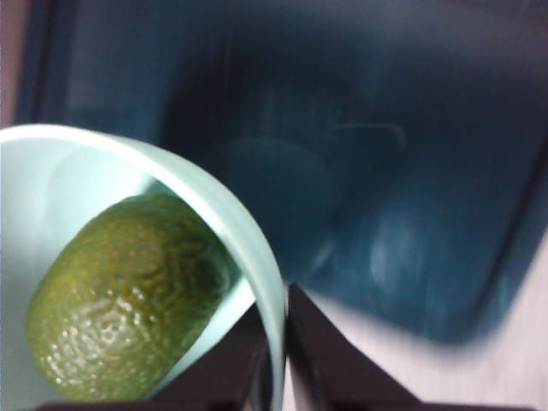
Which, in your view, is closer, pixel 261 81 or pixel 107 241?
pixel 107 241

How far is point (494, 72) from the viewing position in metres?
0.165

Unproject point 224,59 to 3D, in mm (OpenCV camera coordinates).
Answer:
(-27, -70, 186)

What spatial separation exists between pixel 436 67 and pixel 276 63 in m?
0.071

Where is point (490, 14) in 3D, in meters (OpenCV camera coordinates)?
(0.087, -0.079, 0.162)

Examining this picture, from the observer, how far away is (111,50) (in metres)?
0.195

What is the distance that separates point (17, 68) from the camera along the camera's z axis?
209 millimetres

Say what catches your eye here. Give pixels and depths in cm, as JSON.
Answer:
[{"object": "avocado", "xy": [129, 300], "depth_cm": 10.9}]

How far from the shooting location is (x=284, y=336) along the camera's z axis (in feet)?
0.330

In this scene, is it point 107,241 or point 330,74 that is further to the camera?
point 330,74

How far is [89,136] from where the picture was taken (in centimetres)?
9.1

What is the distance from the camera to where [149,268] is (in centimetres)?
11.3

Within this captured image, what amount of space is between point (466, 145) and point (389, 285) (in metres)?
0.074

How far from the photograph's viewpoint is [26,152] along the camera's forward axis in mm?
115

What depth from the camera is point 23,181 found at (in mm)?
127

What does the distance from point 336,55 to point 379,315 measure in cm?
12.6

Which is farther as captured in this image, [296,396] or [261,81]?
[261,81]

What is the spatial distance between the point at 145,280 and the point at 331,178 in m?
0.103
